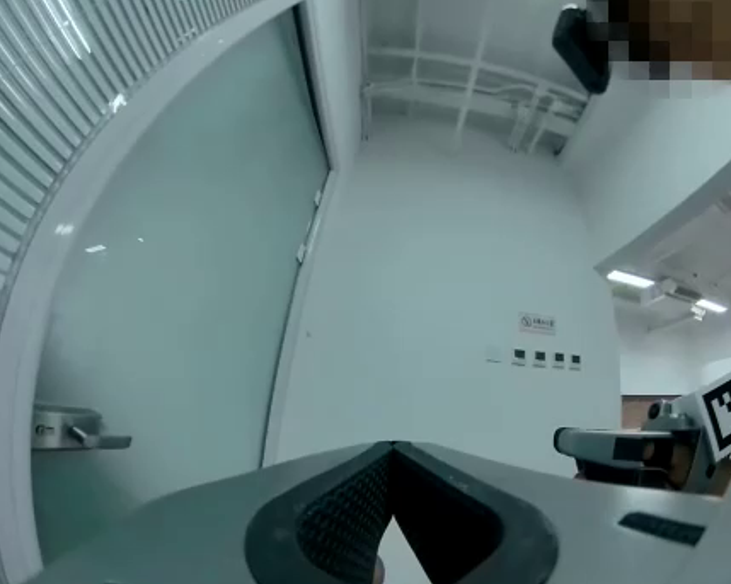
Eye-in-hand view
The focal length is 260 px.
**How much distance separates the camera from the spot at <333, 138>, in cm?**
126.9

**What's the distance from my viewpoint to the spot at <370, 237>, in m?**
1.554

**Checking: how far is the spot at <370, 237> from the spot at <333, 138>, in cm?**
59.1

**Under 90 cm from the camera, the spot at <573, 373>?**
No

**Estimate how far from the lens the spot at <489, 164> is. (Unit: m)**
1.794

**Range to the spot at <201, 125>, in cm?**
50.9

